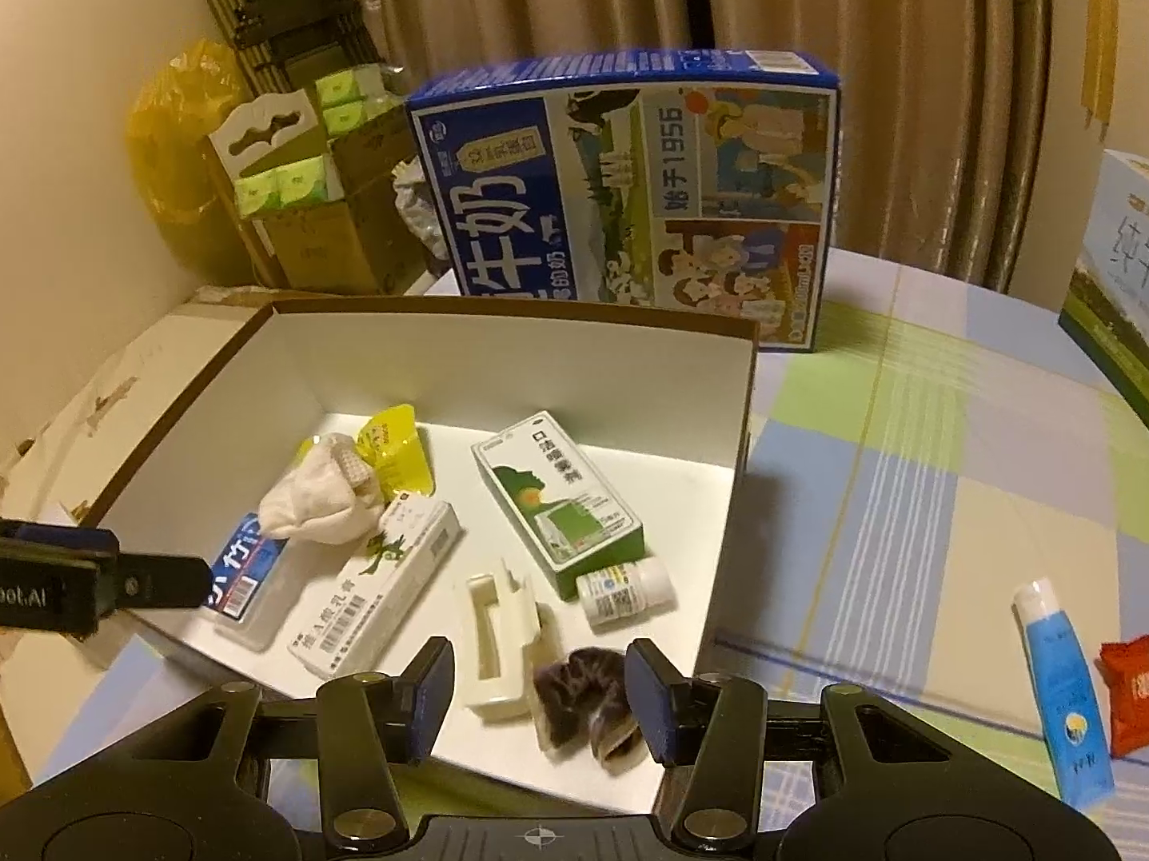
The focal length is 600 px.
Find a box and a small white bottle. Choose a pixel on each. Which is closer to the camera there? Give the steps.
Box: at (636, 177), depth ≈ 35.0 cm
Small white bottle: at (618, 591), depth ≈ 31.0 cm
Comparison: 31.0 < 35.0
Answer: small white bottle
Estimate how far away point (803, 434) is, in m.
0.390
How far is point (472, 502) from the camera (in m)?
0.399
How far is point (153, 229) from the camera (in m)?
1.262
